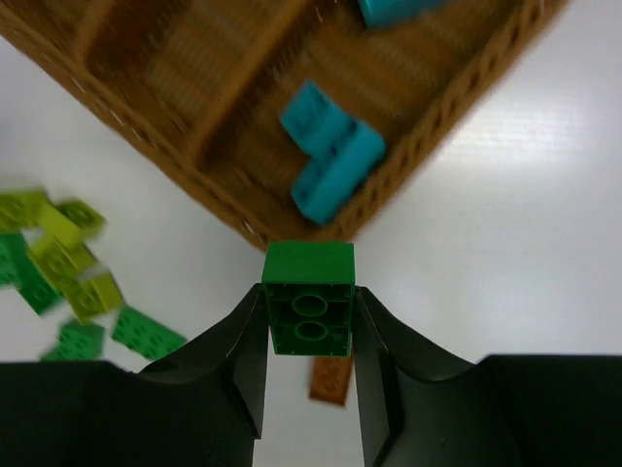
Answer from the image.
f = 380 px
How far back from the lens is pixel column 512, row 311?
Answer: roughly 27.6 centimetres
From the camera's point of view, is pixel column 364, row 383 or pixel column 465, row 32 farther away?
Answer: pixel column 465, row 32
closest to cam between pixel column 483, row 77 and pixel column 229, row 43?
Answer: pixel column 483, row 77
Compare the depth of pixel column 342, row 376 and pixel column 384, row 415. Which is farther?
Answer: pixel column 342, row 376
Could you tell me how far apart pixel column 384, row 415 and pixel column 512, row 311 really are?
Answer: roughly 23.5 centimetres
